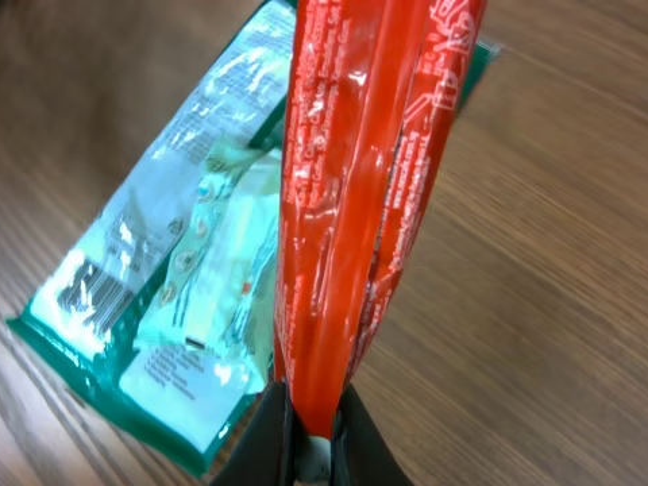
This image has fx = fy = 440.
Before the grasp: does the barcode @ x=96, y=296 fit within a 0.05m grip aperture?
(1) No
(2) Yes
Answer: 2
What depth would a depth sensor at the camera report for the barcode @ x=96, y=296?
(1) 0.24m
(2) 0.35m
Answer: 1
